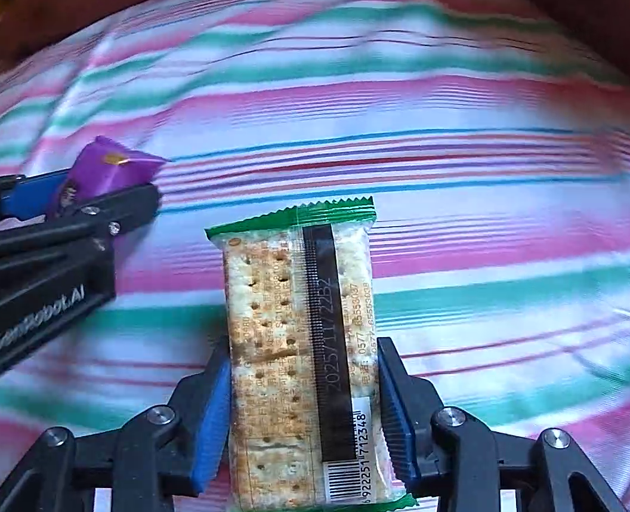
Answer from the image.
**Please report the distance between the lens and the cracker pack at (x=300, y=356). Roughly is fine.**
4 inches.

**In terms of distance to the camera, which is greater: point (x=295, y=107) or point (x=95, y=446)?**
Point (x=295, y=107).

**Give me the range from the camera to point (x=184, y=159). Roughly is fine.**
7 inches.

